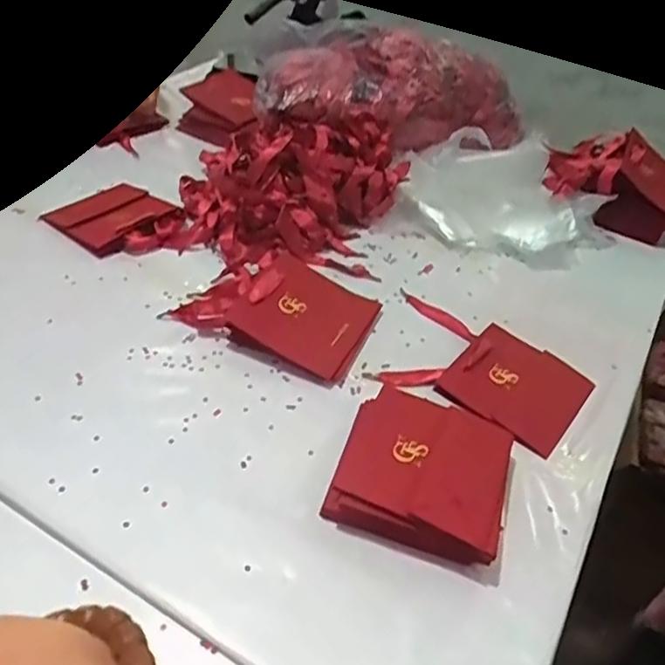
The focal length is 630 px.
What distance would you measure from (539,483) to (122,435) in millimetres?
417

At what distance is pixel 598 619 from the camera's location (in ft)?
4.452

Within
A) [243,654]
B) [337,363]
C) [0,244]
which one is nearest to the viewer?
[243,654]

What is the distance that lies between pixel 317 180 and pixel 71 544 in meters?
0.552

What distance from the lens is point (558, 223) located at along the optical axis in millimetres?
913

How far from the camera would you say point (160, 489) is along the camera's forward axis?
0.589m

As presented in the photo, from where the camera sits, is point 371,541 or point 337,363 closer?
point 371,541

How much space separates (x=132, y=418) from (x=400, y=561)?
0.300m

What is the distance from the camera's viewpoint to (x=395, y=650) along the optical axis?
0.501m

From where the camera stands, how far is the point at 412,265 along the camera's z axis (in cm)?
88.5

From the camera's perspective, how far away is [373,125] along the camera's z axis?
0.931 metres

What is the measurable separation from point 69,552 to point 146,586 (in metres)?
0.075

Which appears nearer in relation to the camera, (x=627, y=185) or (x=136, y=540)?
(x=136, y=540)

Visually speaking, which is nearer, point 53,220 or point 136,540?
point 136,540

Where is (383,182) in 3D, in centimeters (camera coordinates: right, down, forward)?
(7.4, -21.6, 91.4)

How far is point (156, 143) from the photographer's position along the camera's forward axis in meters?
1.098

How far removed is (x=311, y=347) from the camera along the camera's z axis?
2.345ft

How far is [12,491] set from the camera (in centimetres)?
57.8

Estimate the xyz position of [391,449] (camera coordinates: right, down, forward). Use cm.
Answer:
(5.6, 11.1, 60.3)

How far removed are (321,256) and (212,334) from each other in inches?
8.15

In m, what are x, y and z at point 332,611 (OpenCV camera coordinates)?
(0.000, 0.229, 0.521)

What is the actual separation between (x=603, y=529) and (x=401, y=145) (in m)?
0.796

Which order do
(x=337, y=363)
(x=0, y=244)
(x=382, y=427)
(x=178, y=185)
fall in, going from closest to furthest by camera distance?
1. (x=382, y=427)
2. (x=337, y=363)
3. (x=0, y=244)
4. (x=178, y=185)
